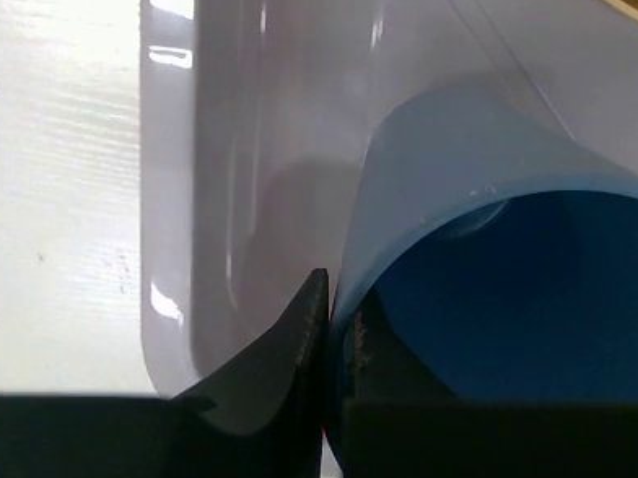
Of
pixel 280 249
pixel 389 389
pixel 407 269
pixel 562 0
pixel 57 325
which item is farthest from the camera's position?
pixel 57 325

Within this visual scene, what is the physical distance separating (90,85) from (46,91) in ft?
0.065

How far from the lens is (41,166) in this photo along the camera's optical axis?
0.298m

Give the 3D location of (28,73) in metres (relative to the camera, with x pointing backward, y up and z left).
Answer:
(-0.282, 0.072, 0.125)

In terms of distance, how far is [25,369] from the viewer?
34.1 cm

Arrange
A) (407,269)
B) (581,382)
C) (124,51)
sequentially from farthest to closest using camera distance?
(124,51), (407,269), (581,382)

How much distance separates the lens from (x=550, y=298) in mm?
190

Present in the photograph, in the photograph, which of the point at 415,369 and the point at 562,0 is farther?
the point at 562,0

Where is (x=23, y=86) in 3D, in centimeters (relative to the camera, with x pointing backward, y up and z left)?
(-28.4, 6.6, 12.8)

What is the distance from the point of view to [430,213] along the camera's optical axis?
0.348 feet

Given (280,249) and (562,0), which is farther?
(280,249)

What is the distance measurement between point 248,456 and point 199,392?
3.7 cm

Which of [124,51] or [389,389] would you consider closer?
[389,389]

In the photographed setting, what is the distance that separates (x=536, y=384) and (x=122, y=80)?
212 mm

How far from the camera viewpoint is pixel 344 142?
282 mm

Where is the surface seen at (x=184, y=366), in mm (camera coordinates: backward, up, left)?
(-204, -39, 41)

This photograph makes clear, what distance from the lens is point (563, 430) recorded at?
0.107 ft

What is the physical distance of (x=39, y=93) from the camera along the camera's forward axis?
0.285 m

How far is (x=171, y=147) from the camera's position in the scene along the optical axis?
177mm

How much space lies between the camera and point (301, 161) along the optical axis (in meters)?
0.288

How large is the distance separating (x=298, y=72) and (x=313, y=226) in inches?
2.82

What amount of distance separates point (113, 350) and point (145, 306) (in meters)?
0.149

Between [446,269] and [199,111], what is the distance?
0.105 m
